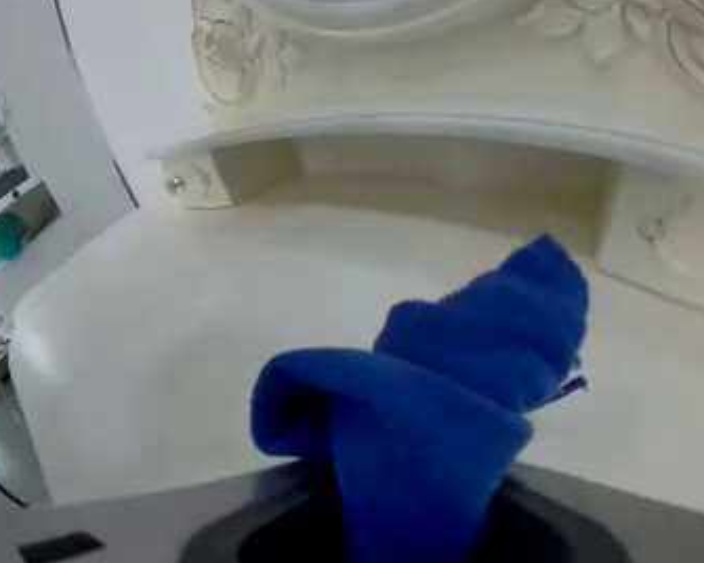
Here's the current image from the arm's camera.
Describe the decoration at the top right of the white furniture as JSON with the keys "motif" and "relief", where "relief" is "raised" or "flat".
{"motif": "leaves or petals with curving scrolls", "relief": "raised"}
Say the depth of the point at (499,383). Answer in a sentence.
It's roughly 0.070 metres from the lens.
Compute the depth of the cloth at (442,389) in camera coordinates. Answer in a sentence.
It's roughly 0.069 metres from the lens.
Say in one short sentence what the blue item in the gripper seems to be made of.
It seems to be made of a soft, fuzzy fabric, like microfiber or terry cloth.
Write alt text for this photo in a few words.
Gripper holding blue cloth over ornate white vanity
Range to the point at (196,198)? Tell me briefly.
0.408 metres or so.
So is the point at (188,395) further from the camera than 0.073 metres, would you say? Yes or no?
Yes.
